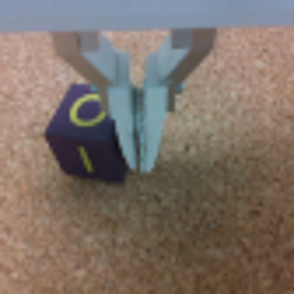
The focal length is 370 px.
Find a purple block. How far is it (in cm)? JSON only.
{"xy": [82, 138], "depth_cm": 15.8}
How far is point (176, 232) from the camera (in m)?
0.171
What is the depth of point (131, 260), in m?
0.165
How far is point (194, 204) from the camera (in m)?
0.179
